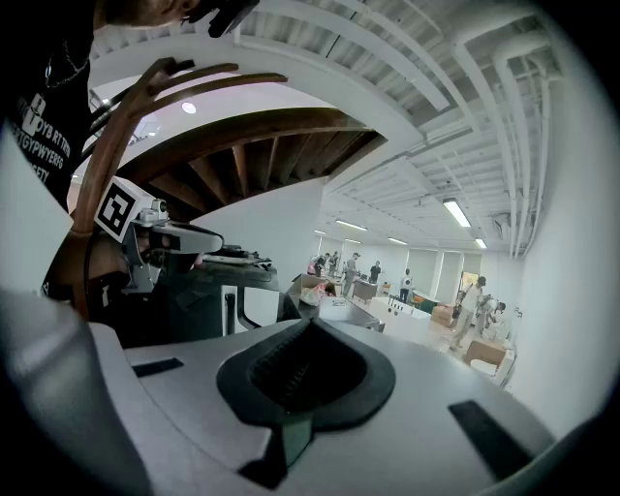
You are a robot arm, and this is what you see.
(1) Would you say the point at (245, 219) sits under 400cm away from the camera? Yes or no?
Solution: Yes
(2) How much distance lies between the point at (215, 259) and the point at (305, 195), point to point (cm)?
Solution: 179.2cm
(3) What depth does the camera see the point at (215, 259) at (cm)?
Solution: 83.6cm
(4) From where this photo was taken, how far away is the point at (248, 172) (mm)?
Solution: 1475mm
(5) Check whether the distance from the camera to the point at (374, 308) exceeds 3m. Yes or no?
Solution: Yes
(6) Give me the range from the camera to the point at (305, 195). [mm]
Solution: 2282mm
